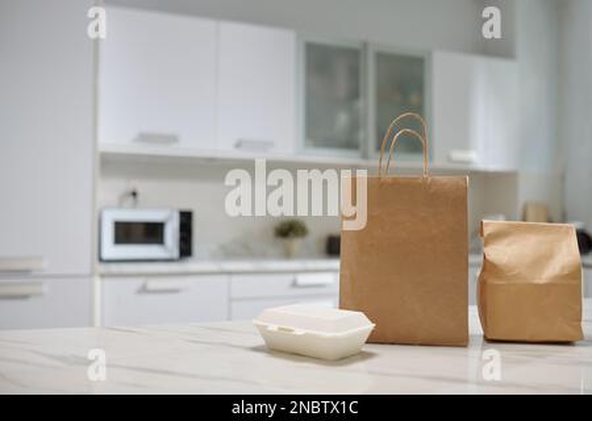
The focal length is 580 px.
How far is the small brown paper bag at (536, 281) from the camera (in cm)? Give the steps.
Edge pixels: (529, 222), (530, 342)
Real size: about 19.3 cm
Size in pixels = sqrt((530 - 529)^2 + (342 - 222)^2) = 120 px
Depth = focal length * real size / size in pixels = 580 * 19.3 / 120 = 93.3 cm
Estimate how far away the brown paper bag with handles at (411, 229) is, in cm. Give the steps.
Edge pixels: (403, 112), (403, 344)
Real size: about 35.9 cm
Size in pixels = 344 - 112 = 232 px
Depth = focal length * real size / size in pixels = 580 * 35.9 / 232 = 89.8 cm
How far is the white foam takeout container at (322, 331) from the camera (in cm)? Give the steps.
Edge pixels: (254, 320), (367, 340)
Real size: about 16.2 cm
Size in pixels = sqrt((367 - 254)^2 + (340 - 320)^2) = 115 px
Depth = focal length * real size / size in pixels = 580 * 16.2 / 115 = 81.7 cm
